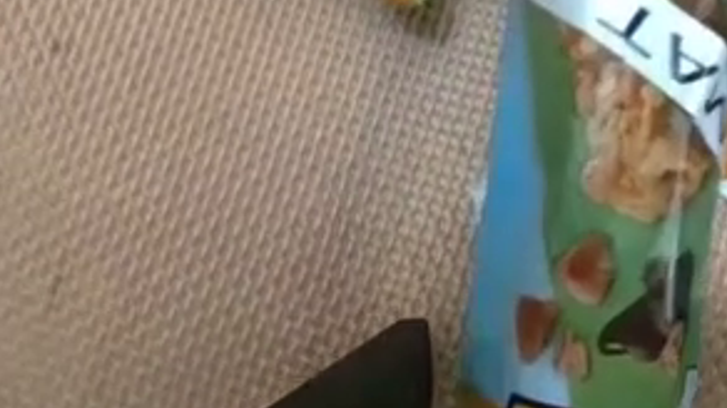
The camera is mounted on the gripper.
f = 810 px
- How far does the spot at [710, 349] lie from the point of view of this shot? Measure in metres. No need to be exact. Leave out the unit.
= 0.10
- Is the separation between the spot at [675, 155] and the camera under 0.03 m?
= No
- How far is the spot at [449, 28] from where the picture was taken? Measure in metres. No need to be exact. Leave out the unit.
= 0.11
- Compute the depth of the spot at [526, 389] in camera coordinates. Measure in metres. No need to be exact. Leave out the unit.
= 0.08
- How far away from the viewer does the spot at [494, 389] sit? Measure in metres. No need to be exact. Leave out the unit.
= 0.09
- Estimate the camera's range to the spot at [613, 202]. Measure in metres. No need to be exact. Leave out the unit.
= 0.08
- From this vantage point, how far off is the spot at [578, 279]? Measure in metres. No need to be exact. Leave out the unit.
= 0.08
